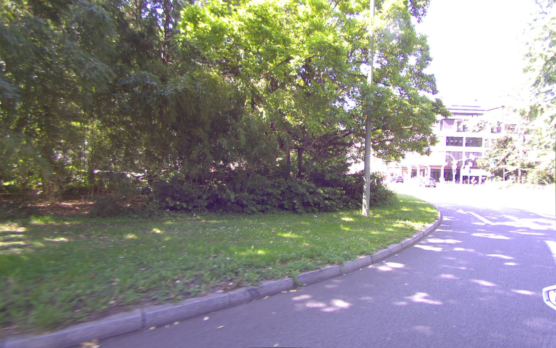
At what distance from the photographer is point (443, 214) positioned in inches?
455

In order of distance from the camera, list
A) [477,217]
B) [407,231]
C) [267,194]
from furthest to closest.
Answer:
[477,217], [267,194], [407,231]

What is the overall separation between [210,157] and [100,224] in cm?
327

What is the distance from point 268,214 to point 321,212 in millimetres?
1855

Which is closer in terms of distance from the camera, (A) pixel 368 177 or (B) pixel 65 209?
(B) pixel 65 209

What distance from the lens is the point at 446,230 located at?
8.25 metres

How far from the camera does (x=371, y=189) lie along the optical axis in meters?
12.0

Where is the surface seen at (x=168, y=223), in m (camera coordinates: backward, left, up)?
(-6.50, 2.53, -1.04)

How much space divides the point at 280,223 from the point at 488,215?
9.10 metres

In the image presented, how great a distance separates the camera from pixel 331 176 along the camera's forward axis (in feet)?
36.4

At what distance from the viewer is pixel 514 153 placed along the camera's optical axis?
39.6 meters

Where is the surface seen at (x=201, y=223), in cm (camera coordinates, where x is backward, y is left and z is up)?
(-680, 188, -108)

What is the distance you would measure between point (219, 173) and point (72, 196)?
463cm

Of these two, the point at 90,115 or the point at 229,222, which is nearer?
the point at 229,222

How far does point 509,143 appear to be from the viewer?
35.5 meters

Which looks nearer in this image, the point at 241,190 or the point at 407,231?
the point at 407,231

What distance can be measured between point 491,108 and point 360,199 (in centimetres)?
3387

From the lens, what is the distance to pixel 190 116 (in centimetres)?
893

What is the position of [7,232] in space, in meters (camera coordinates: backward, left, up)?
(-5.00, 4.79, -0.95)

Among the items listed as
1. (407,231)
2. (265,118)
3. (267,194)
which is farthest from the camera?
(267,194)

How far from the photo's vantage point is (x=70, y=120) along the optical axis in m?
7.04

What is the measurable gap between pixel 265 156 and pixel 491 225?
7.55 m

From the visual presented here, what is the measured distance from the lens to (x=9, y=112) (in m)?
6.20
